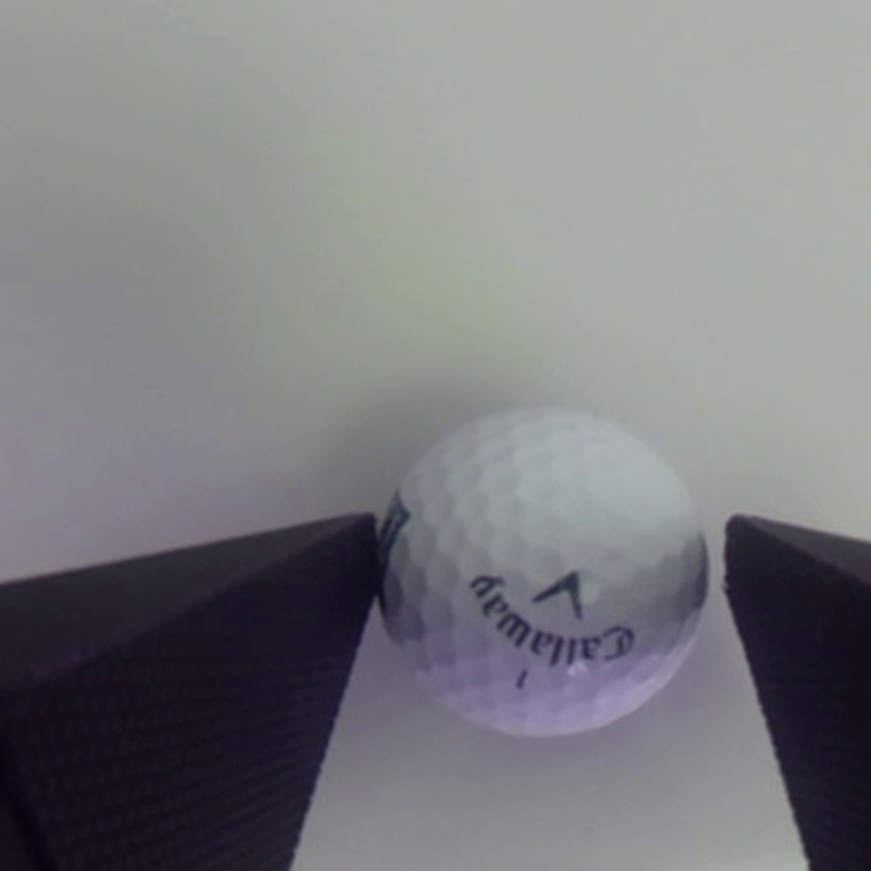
How wide does the hand have to open to take the white golf ball (m)? Leave out the unit.
0.046
